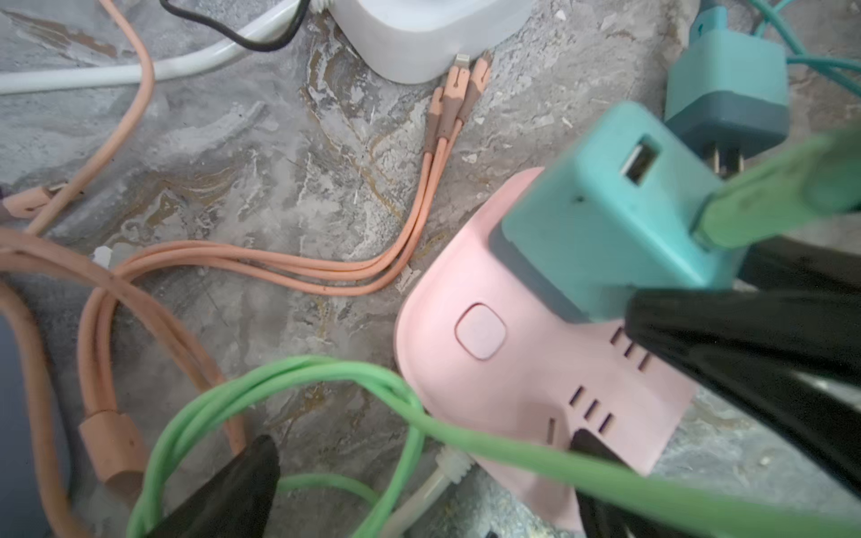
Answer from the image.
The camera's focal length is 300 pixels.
**Question:** Tell me which is closer to the gripper's fingertips, the teal plug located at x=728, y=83 or the teal charger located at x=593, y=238.
**Answer:** The teal charger

**Question:** Which way along the image's horizontal axis does the pink socket block located at x=509, y=372 need to go to meet the teal plug? Reply with left or right.
**Answer:** Right

**Question:** Gripper should approach the pink socket block located at x=509, y=372. Up or down in the image?
**Answer:** Up

**Question:** To get to the teal charger, which way along the depth axis does the pink socket block located at x=509, y=372 move, closer to the camera or farther from it?
**Answer:** Closer

